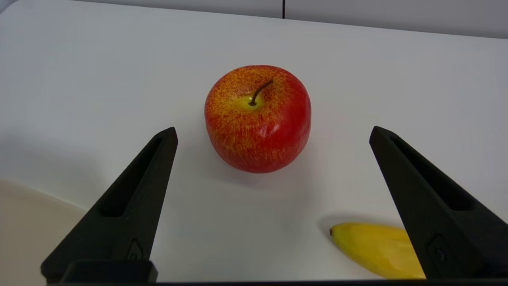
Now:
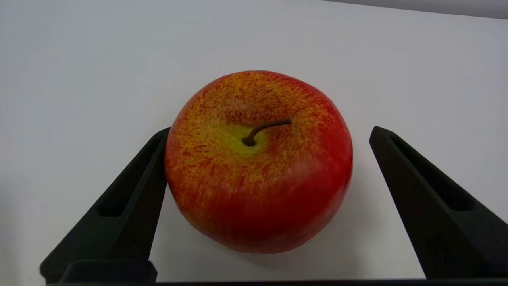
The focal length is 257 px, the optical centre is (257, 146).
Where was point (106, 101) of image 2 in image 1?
[153, 95]
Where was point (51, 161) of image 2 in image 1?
[119, 137]
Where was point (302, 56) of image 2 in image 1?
[293, 59]
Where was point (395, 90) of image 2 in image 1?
[358, 80]
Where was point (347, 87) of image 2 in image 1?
[326, 79]
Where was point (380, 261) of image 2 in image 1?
[351, 183]
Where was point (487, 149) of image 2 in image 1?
[417, 114]
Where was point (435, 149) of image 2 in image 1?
[384, 116]
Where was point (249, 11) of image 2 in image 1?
[253, 29]
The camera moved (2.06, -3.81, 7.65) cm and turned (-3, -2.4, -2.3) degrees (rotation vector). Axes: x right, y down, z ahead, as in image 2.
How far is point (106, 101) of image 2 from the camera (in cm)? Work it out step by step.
Match in image 1: (153, 95)
Lens distortion: small
Corrected for the turn = (153, 95) rotated by (3, 2.4, 2.3) degrees = (167, 78)
Disparity in x = 167 − 106 = 61 px
Pixels from centre = 167 − 257 = -90 px
Depth = (focal length × move right − pixels from centre × move ahead) ÷ disparity = (257 × 2.06 − (-90) × 7.65) ÷ 61 = (529.42 − (-688.5)) ÷ 61 = 1217.92 ÷ 61 = 20.0 cm
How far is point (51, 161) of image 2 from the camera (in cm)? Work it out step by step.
Match in image 1: (119, 137)
Lens distortion: small
Corrected for the turn = (119, 137) rotated by (3, 2.4, 2.3) degrees = (133, 119)
Disparity in x = 133 − 51 = 82 px
Pixels from centre = 133 − 257 = -124 px
Depth = (focal length × move right − pixels from centre × move ahead) ÷ disparity = (257 × 2.06 − (-124) × 7.65) ÷ 82 = (529.42 − (-948.6)) ÷ 82 = 1478.02 ÷ 82 = 18.0 cm
